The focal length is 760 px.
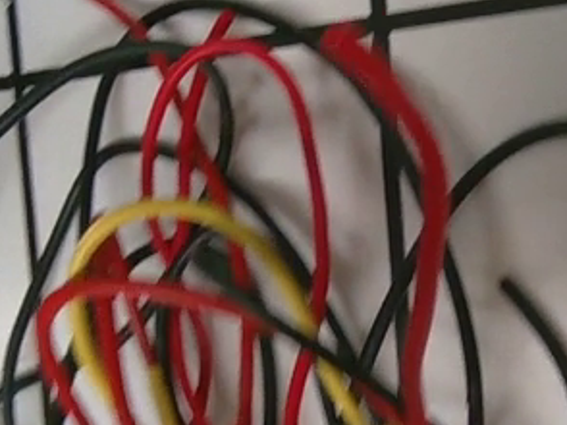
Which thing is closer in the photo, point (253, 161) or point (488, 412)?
point (488, 412)

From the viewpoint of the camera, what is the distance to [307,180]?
16.3 cm

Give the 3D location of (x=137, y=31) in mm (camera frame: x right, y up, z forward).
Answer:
(-33, 42, 183)

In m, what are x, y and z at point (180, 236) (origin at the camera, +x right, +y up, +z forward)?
(-0.022, -0.005, 0.170)

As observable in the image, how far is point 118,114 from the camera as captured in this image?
7.48 inches

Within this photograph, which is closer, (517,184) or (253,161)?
(517,184)

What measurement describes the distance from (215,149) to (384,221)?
0.044m

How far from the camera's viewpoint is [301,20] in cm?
16.5

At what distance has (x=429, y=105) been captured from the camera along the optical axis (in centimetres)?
15.2

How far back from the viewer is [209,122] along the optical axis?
178 millimetres

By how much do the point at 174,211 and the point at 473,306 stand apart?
0.062 meters

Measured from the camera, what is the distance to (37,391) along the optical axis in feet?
0.684

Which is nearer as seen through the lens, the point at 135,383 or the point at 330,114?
the point at 330,114

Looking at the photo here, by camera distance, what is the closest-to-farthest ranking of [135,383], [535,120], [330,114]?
[535,120], [330,114], [135,383]

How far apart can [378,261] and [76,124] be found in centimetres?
8.6

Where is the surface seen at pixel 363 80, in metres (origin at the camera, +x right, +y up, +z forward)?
(0.016, 0.027, 0.154)

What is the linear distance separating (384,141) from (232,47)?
0.038m

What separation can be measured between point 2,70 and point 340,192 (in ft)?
0.326

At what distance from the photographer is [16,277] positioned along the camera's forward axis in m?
0.209

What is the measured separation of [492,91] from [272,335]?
0.072m

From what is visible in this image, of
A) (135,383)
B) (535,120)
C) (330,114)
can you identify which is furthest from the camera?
(135,383)

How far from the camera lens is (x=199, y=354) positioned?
180mm

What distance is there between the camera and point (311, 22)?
0.164 meters
